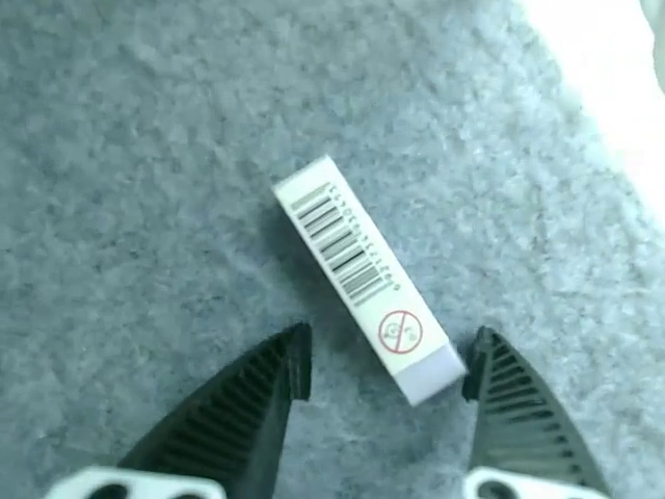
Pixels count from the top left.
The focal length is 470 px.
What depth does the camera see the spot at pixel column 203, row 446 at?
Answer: 8.4 cm
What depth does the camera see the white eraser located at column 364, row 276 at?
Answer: 10.7 cm
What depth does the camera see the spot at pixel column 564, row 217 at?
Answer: 12.6 cm
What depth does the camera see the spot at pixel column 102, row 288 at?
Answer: 11.9 cm
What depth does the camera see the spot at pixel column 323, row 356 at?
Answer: 12.2 cm
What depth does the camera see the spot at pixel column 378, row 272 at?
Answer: 10.7 cm
